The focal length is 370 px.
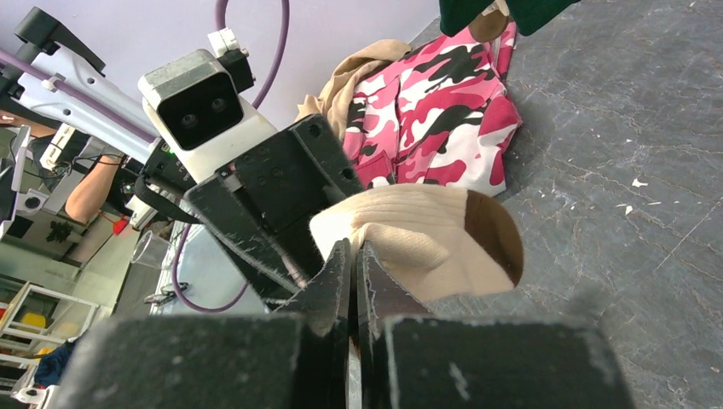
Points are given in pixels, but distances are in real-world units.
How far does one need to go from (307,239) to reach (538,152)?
28.1cm

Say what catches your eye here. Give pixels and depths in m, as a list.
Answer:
- fabric [417, 238]: 0.154 m

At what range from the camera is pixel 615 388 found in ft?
0.099

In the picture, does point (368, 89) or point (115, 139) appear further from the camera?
point (368, 89)

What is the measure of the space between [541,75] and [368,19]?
0.420m

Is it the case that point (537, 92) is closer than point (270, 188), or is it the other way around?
point (270, 188)

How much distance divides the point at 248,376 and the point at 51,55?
40.1 cm

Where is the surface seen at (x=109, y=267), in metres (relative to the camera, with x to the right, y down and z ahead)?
(-3.087, 0.758, 4.512)

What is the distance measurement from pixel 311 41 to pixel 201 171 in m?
0.618

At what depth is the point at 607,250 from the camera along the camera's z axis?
0.296 m

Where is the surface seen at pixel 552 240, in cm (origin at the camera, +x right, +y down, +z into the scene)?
(17.4, 3.1, 33.0)

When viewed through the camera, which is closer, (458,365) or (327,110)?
(458,365)

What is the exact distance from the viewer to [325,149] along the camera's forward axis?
0.703ft

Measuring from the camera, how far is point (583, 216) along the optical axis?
1.056 ft

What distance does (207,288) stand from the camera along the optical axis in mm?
761

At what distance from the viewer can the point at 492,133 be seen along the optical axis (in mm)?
371

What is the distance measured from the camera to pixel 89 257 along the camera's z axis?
4800 millimetres

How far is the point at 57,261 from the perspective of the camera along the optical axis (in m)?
4.649
